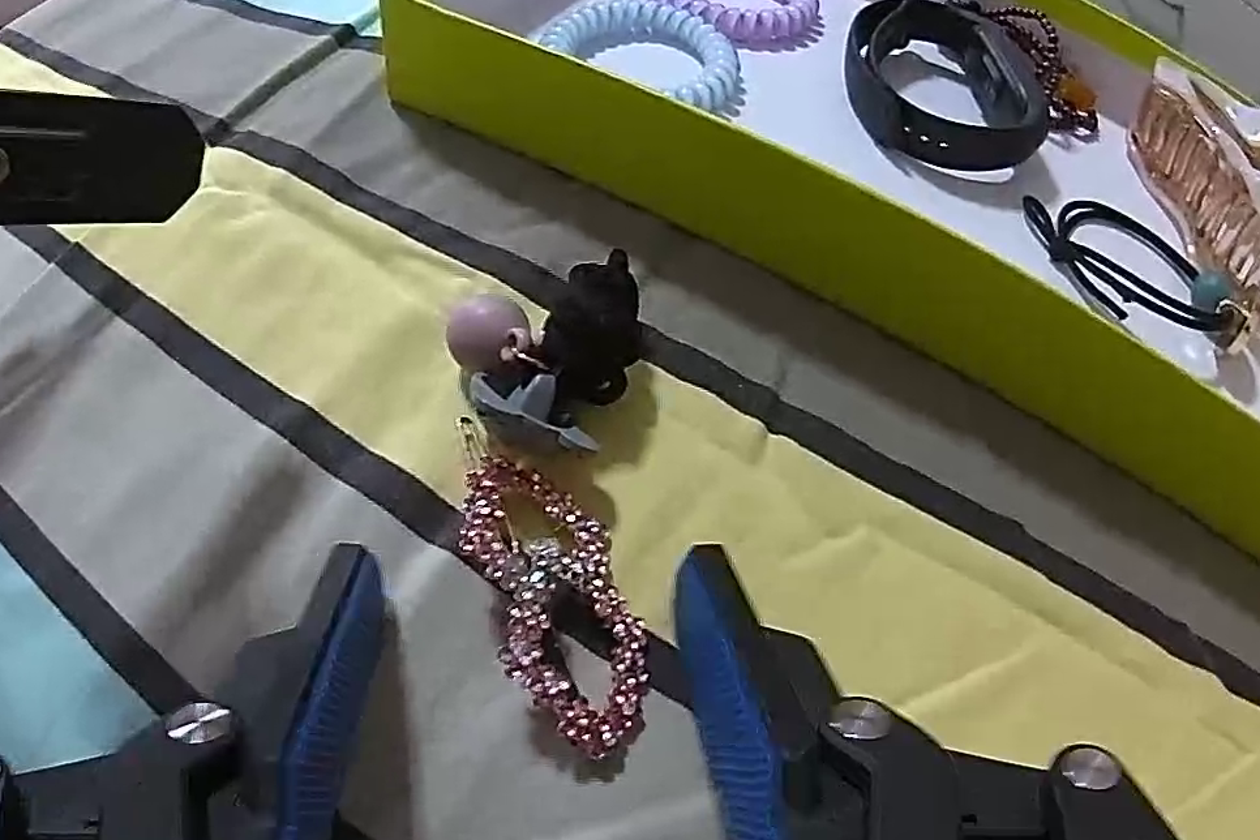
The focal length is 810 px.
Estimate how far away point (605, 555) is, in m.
0.129
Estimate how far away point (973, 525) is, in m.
0.130
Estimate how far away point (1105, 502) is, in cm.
13.0
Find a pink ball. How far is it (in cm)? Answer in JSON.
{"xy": [479, 324], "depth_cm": 14.1}
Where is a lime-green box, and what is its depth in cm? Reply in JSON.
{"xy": [697, 153], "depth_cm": 15.1}
